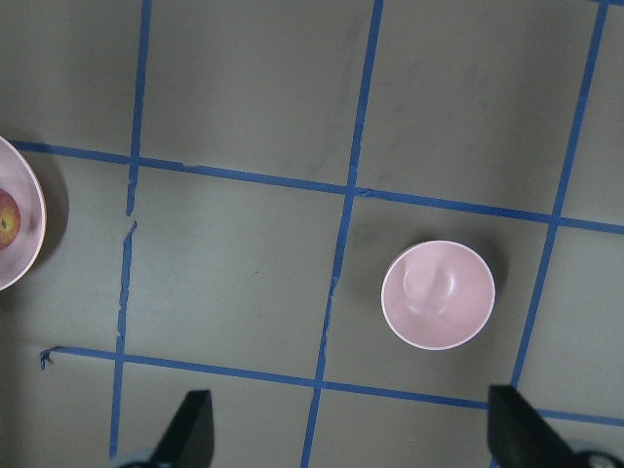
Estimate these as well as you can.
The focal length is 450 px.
Question for the scene: gripper goes 170mm ahead in its facing direction — is the small pink bowl located at (439, 285) still beyond it?
=> Yes.
For alignment with the small pink bowl located at (439, 285), is a rightward move of the end effector required?
=> Yes.
